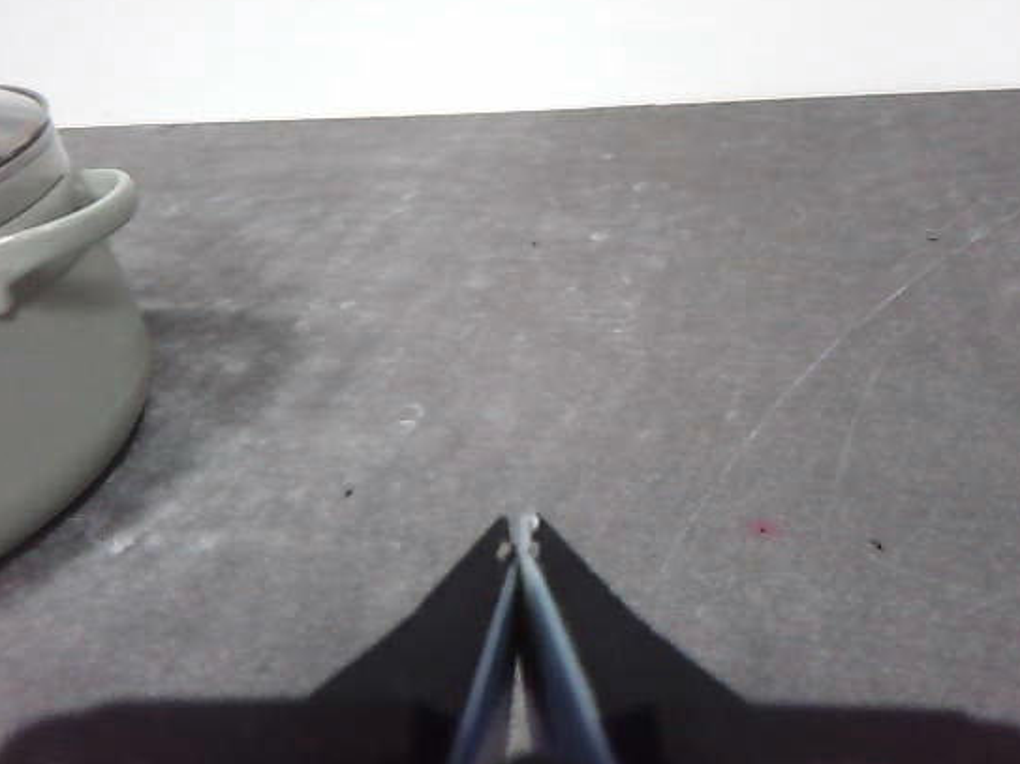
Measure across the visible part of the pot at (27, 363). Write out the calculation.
Actual size ≈ 18.0 cm
Opposite edges: (27, 92), (27, 534)
Size in the image = 534 − 92 = 442 px
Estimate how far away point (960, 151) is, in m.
0.577
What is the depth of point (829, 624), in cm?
26.3
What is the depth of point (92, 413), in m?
0.325
